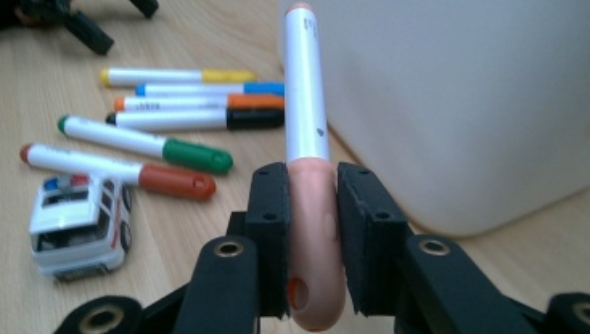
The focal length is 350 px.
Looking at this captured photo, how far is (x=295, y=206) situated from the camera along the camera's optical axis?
0.096m

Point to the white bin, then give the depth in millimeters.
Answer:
(457,95), 153 millimeters

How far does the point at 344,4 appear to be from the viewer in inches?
7.94

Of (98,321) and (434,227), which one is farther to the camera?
(434,227)

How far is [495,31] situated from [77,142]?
0.263 meters

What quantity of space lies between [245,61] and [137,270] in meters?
0.233

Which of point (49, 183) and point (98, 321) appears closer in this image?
point (98, 321)

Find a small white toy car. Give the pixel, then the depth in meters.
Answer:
[79,219], 0.159 meters

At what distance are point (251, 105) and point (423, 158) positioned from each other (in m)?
0.141

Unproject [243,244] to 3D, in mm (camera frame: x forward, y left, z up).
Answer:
(71, 11, -16)

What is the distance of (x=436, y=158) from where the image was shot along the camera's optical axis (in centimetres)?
17.8

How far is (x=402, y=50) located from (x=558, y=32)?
6.7 centimetres

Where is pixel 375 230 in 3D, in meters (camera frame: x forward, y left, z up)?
(0.074, -0.017, -0.013)

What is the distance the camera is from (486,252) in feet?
0.685

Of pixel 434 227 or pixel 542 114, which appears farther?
pixel 434 227

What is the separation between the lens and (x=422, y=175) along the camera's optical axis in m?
0.191

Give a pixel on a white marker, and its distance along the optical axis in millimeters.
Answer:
(306, 95), 133 millimeters

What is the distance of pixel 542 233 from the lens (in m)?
0.222

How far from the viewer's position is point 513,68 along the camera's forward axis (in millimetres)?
130

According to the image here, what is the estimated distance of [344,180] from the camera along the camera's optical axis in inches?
3.63
